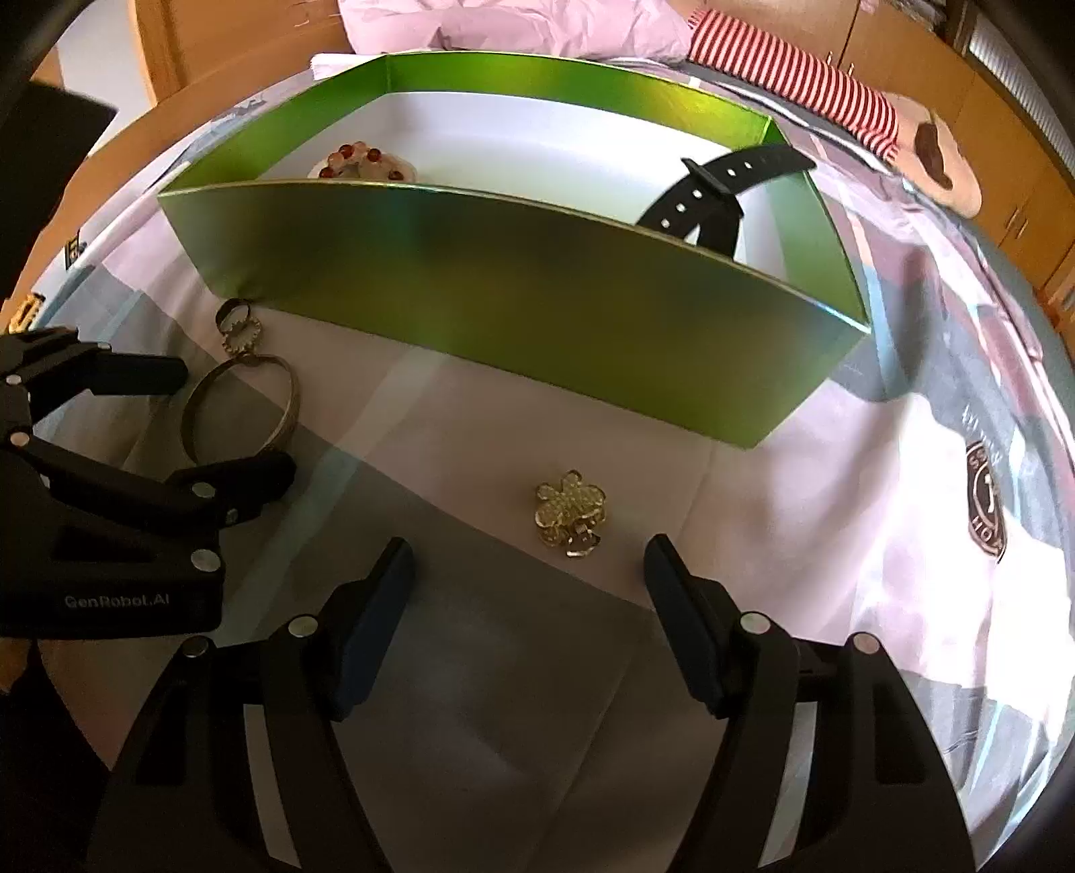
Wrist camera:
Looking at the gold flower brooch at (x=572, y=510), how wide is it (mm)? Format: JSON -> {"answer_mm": 22}
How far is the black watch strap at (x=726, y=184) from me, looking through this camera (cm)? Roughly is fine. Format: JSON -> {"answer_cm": 9}
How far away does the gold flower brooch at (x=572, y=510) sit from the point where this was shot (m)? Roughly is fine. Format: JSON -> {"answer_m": 0.12}
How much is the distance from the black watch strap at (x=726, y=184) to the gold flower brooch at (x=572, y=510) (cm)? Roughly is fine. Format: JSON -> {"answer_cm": 11}
